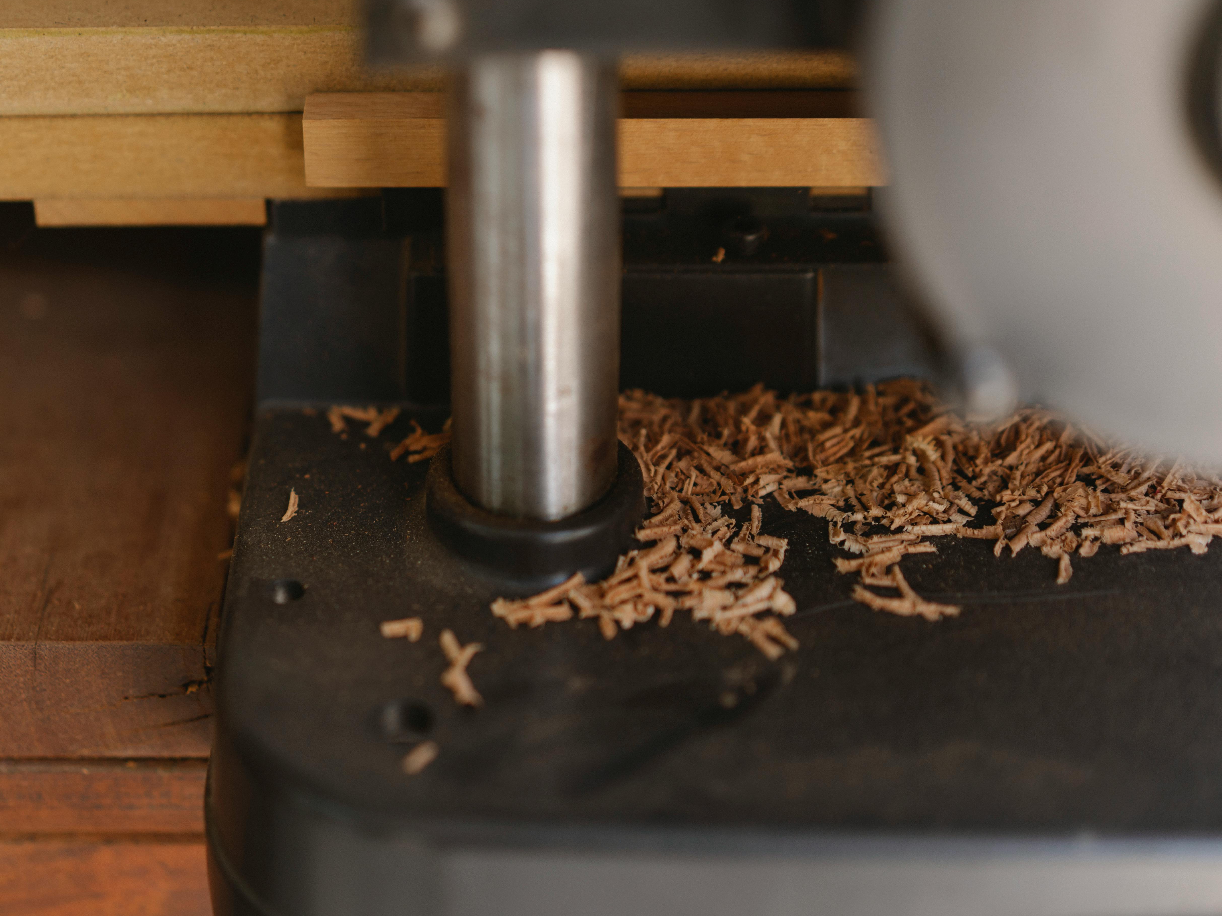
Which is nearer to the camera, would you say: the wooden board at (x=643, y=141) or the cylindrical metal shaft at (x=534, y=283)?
The cylindrical metal shaft.
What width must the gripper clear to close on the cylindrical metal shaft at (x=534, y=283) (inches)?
1.3 inches.
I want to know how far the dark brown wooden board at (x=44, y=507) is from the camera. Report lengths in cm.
49.6 centimeters.
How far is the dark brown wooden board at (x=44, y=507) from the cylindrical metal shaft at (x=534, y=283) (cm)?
18.3 centimeters.
